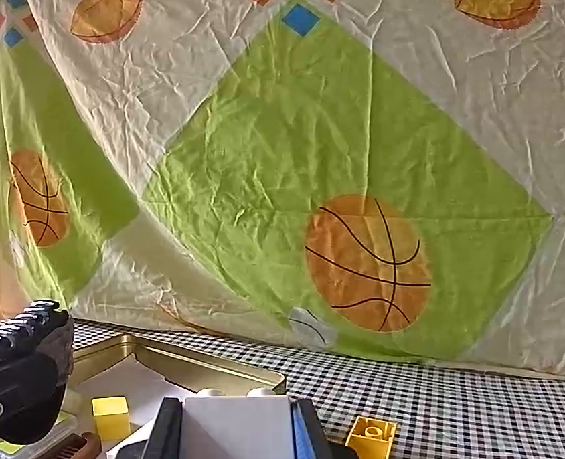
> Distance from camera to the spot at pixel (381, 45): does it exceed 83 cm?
No.
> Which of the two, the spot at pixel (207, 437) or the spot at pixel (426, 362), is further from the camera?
spot at pixel (426, 362)
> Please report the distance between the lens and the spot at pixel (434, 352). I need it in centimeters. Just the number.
47.4
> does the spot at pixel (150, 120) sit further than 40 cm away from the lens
Yes.
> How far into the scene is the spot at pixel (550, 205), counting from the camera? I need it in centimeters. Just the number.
42.6
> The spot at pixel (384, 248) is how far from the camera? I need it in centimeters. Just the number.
47.6
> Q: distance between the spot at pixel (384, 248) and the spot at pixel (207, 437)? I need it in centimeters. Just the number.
40.5
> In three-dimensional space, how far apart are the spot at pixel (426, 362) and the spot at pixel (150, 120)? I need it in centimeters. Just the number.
48.6
